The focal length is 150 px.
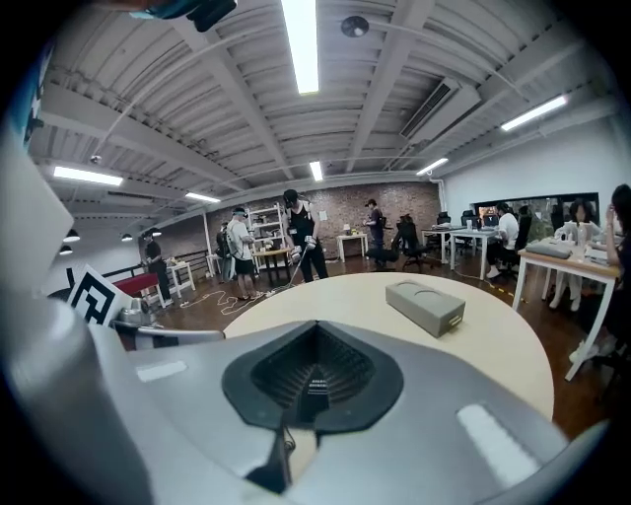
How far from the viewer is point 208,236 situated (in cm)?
458.3

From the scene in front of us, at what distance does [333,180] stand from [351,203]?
935mm

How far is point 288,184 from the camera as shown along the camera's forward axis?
4460 mm

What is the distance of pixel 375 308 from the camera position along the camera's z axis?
499 millimetres

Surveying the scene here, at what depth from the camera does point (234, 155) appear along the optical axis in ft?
8.82

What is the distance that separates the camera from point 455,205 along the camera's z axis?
3592mm

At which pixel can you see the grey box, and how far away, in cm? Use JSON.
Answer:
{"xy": [427, 307], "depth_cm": 32.6}

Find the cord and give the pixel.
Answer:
(288, 447)

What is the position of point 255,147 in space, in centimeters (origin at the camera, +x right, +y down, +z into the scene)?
(-133.1, -211.6, 260.8)

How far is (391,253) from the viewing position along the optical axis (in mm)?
2361

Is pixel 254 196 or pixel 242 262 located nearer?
pixel 242 262

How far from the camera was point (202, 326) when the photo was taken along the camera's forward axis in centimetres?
160.7

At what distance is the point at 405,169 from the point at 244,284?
5481 mm

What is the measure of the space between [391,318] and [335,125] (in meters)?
3.15

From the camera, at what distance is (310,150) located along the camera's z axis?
3133 mm

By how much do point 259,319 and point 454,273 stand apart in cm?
301.4

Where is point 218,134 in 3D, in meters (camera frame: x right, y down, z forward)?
(-1.745, -1.970, 1.886)

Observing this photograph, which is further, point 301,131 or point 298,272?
point 298,272

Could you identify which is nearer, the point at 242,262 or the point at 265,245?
the point at 242,262
